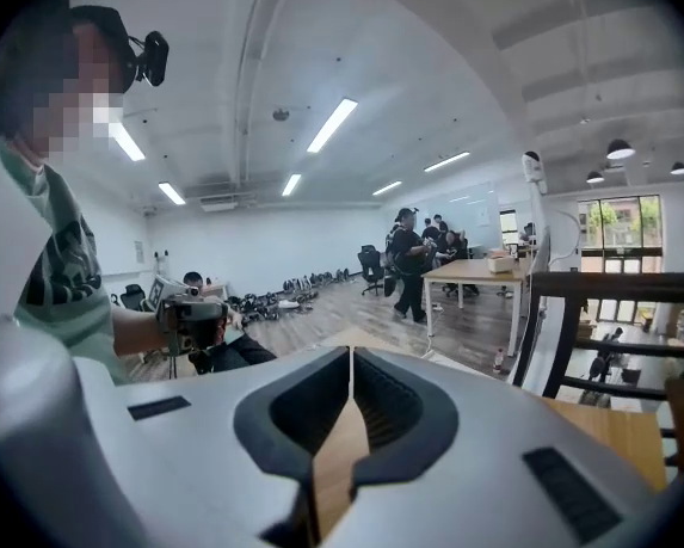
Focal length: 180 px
* **foreground pick, pixel (x=235, y=348) vs pixel (x=476, y=116):** pixel (x=235, y=348)
* **farther target (pixel (x=256, y=134), pixel (x=380, y=211)):** pixel (x=380, y=211)
* **range to pixel (x=257, y=117):** 222 centimetres
* **farther target (pixel (x=358, y=274), pixel (x=299, y=309)):** pixel (x=358, y=274)
* **distance from pixel (x=358, y=274) to pixel (x=380, y=211):** 263 centimetres
